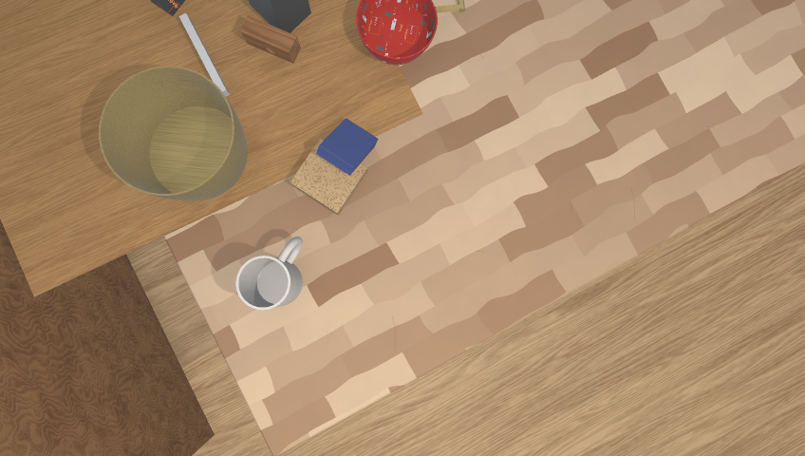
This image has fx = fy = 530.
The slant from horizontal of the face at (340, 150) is 33 degrees.
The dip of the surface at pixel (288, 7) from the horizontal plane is 90 degrees.
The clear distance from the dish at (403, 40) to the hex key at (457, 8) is 19 millimeters.
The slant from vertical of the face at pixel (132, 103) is 4 degrees.
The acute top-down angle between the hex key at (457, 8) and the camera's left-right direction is 7 degrees.
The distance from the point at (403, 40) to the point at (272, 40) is 186 millimeters.
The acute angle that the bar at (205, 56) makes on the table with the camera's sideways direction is 62 degrees.
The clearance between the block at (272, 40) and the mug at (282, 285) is 256 millimeters.
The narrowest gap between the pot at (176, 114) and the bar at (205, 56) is 14 millimeters.
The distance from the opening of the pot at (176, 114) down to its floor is 108 millimeters.
